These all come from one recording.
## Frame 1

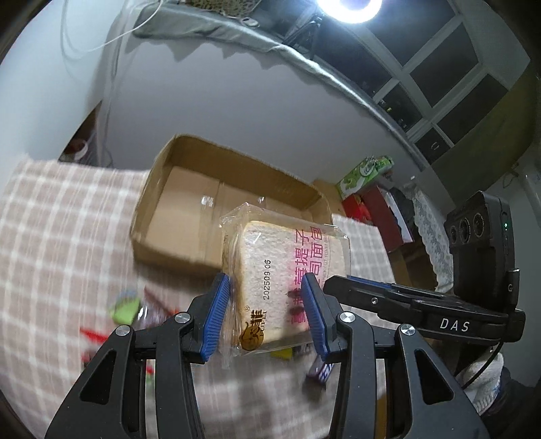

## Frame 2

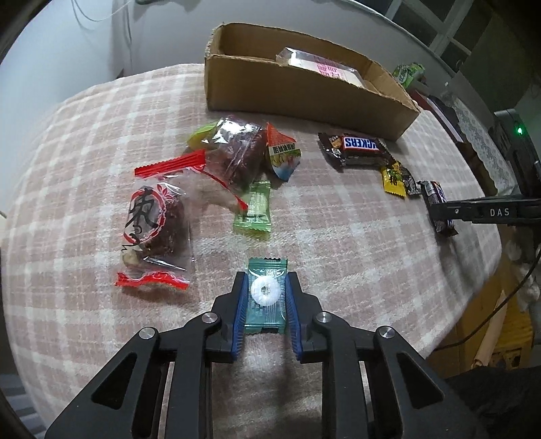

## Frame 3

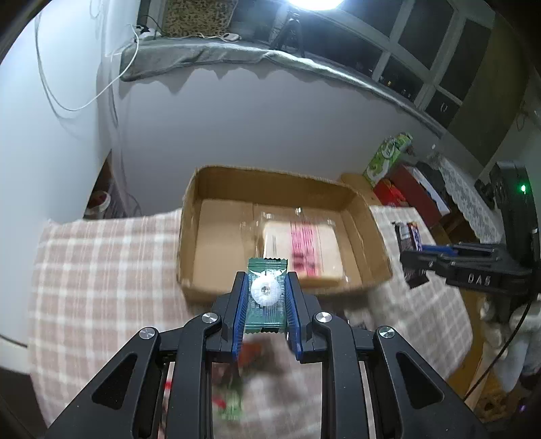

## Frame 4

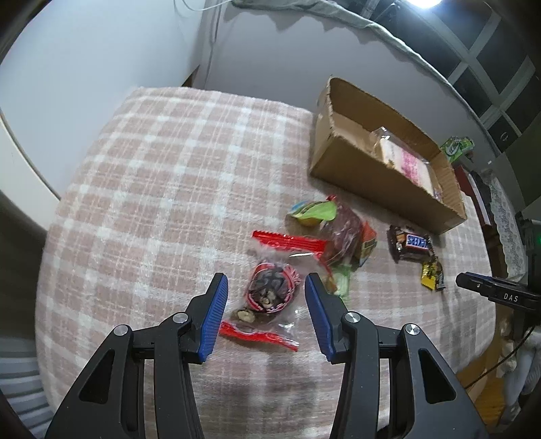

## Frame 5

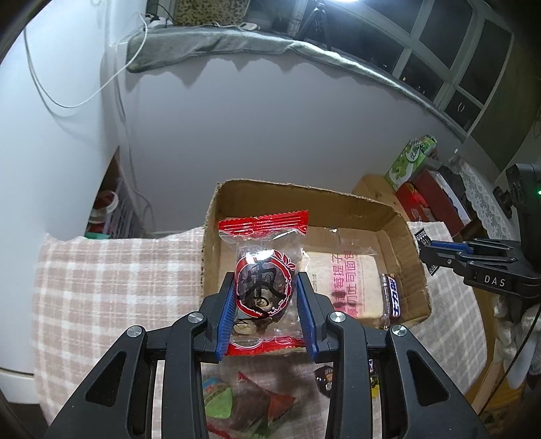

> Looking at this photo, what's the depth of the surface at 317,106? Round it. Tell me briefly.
About 55 cm from the camera.
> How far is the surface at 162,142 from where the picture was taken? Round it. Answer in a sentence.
That's 54 cm.
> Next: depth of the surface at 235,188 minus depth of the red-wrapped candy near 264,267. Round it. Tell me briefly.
About 11 cm.
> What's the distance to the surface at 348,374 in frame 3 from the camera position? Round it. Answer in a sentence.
I'd say 5 cm.
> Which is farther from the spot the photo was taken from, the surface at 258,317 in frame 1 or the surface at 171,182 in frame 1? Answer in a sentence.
The farther one is the surface at 171,182 in frame 1.
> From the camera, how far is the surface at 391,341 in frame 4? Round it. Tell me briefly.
Around 6 cm.
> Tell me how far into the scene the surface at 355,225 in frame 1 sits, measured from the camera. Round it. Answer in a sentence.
The surface at 355,225 in frame 1 sits about 48 cm away.
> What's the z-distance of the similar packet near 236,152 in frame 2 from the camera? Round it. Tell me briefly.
13 cm from the camera.
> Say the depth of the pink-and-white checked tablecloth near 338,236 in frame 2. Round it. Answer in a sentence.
I'd say 15 cm.
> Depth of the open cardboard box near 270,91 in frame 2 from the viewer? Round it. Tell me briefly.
Maybe 17 cm.
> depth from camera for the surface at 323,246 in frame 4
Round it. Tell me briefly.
Approximately 15 cm.
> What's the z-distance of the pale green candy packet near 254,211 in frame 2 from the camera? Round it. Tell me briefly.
14 cm or so.
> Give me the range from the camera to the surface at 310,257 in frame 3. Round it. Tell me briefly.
Roughly 25 cm from the viewpoint.
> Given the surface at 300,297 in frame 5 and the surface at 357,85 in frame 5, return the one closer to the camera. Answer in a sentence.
That would be the surface at 300,297 in frame 5.
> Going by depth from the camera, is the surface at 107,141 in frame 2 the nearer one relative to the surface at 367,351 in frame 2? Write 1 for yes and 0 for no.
0
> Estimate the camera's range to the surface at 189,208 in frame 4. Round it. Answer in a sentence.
I'd estimate 17 cm.
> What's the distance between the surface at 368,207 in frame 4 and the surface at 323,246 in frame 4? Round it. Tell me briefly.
Estimated: 12 cm.
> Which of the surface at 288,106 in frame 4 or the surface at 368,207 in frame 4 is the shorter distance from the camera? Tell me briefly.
Should be the surface at 368,207 in frame 4.
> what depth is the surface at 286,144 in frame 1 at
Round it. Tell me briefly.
77 cm or so.
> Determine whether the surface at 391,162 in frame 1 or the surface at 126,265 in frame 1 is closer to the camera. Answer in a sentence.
That would be the surface at 126,265 in frame 1.
